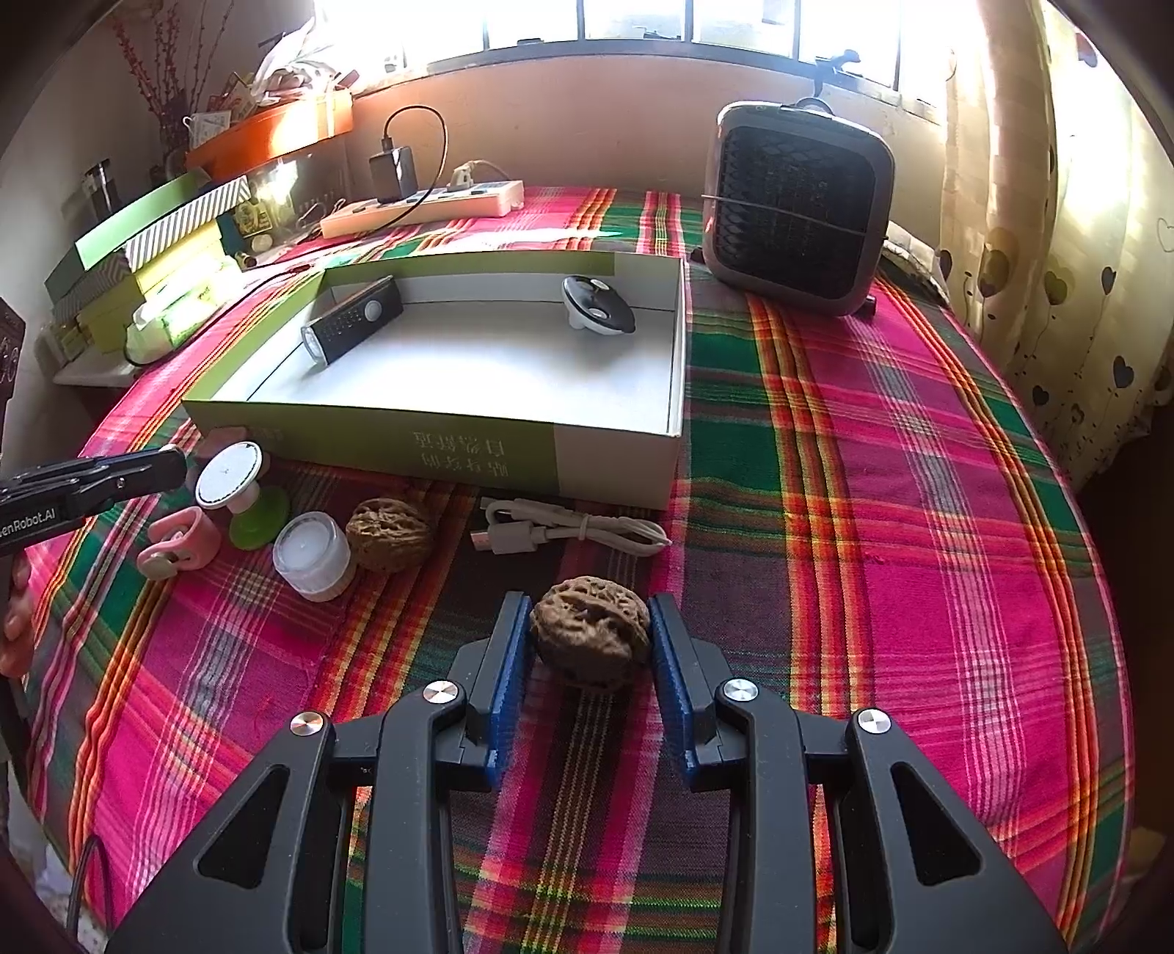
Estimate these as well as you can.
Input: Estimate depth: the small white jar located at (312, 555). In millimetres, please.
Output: 127mm.
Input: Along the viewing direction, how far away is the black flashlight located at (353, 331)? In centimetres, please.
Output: 23cm.
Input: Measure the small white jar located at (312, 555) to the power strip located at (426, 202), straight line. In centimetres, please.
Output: 44cm.
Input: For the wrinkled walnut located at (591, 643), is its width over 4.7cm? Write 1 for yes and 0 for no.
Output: 0
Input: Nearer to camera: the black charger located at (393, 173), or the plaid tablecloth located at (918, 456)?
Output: The plaid tablecloth.
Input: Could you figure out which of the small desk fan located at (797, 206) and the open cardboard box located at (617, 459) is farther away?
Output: The small desk fan.
